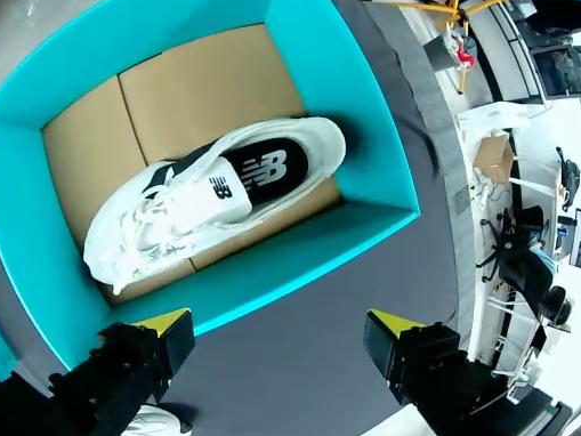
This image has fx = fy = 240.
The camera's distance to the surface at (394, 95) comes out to 13.0 in.
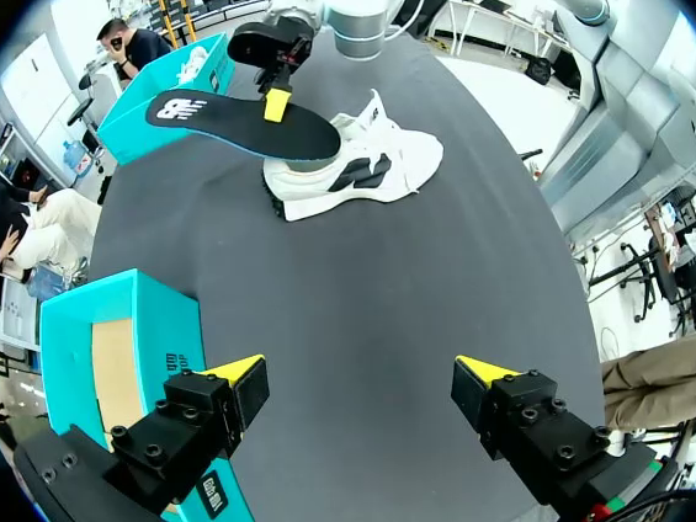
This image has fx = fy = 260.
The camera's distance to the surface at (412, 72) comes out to 22.5 in.
